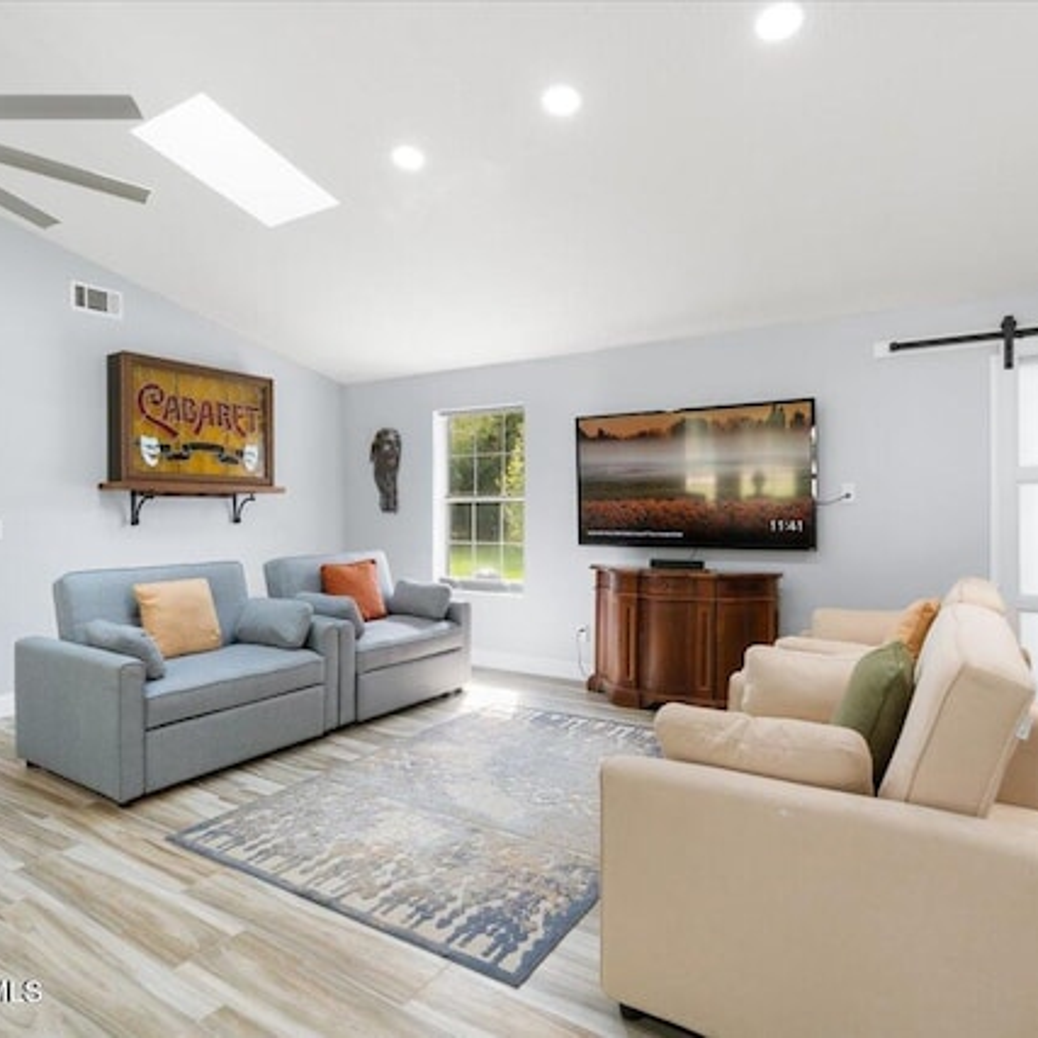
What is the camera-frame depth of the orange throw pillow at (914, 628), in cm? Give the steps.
Opposite edges: (937, 599), (911, 656)
True size parallel to the image plane: about 21.8 cm
Size in pixels = sqrt((937 - 911)^2 + (656 - 599)^2) = 63 px
Focal length: about 700 px
Depth = focal length * true size / size in pixels = 700 * 21.8 / 63 = 242.2 cm
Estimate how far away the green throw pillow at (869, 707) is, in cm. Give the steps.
Opposite edges: (898, 641), (876, 792)
True size parallel to the image plane: about 37.5 cm
Size in pixels = sqrt((898 - 876)^2 + (792 - 641)^2) = 153 px
Depth = focal length * true size / size in pixels = 700 * 37.5 / 153 = 171.6 cm
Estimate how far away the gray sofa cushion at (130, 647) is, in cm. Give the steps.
Opposite edges: (84, 625), (166, 673)
True size parallel to the image plane: about 42.0 cm
Size in pixels = sqrt((166 - 84)^2 + (673 - 625)^2) = 95 px
Depth = focal length * true size / size in pixels = 700 * 42.0 / 95 = 309.5 cm
